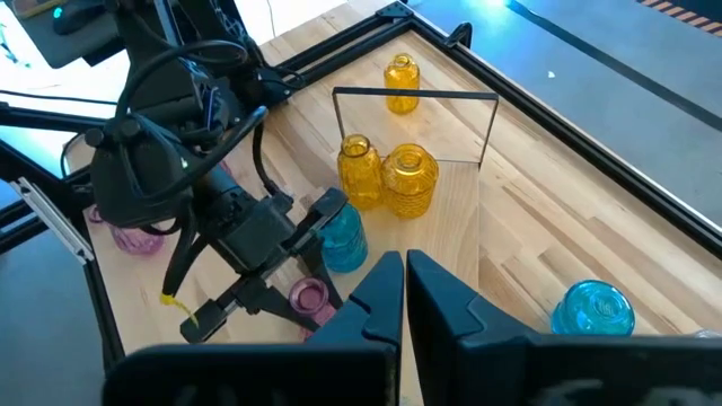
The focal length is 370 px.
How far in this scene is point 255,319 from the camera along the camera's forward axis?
50.5 cm

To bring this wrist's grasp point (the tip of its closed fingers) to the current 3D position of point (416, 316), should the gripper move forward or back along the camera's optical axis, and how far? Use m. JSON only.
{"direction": "back", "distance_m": 0.024}

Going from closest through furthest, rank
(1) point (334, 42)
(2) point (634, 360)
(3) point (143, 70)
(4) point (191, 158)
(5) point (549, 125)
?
1. (2) point (634, 360)
2. (4) point (191, 158)
3. (3) point (143, 70)
4. (5) point (549, 125)
5. (1) point (334, 42)

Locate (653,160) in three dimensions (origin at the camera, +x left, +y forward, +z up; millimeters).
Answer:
(-1212, 1534, 180)

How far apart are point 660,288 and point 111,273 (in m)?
0.786

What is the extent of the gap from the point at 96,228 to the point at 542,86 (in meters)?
1.890

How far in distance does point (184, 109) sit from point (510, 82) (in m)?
0.555

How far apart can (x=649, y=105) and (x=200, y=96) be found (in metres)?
2.020

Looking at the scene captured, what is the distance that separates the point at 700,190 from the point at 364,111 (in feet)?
5.076

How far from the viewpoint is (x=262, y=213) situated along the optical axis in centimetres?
27.7

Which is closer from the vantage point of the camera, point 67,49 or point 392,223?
point 392,223

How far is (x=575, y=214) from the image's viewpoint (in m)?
0.535

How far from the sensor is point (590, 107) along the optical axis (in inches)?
67.19

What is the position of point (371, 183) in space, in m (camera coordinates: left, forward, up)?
(-0.005, 0.478, 0.026)

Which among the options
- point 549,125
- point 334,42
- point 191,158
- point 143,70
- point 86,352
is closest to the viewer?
point 191,158

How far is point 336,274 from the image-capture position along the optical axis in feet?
1.583

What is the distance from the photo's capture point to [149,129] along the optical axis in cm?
25.3

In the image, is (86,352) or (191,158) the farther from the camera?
(86,352)

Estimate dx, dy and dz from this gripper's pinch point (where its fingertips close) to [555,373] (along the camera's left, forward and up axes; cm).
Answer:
(-0.8, -7.4, 0.2)

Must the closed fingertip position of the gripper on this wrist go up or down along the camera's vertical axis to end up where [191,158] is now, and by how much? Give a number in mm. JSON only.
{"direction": "up", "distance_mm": 52}

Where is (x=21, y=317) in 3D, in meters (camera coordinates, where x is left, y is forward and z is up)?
(0.517, 0.542, -0.171)

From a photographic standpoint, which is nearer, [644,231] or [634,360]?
[634,360]

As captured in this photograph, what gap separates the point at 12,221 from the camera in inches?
24.34

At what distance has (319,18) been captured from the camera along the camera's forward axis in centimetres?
83.5

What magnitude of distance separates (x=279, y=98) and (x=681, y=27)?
2.301m

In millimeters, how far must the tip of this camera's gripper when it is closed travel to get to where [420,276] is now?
25

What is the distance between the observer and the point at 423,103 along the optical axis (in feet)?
2.213
